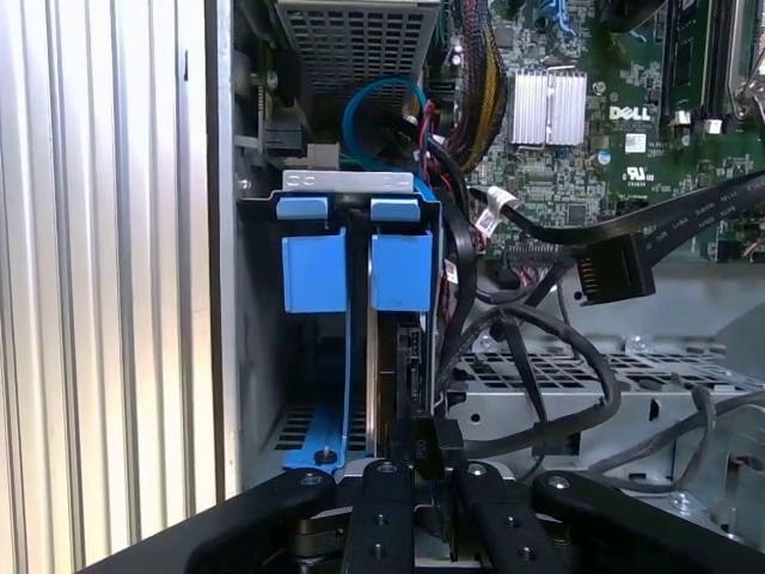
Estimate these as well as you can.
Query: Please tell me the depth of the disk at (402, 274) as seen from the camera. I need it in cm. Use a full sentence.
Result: The depth of the disk at (402, 274) is 16.2 centimetres.
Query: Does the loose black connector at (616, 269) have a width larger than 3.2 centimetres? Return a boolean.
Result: False
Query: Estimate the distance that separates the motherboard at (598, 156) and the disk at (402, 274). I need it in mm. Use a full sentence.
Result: In the real scene, the motherboard at (598, 156) and the disk at (402, 274) are separated by 196 millimetres, point to point.
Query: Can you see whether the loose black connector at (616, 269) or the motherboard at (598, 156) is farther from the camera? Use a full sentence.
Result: Given the loose black connector at (616, 269) and the motherboard at (598, 156), the farther one from the lens is the motherboard.
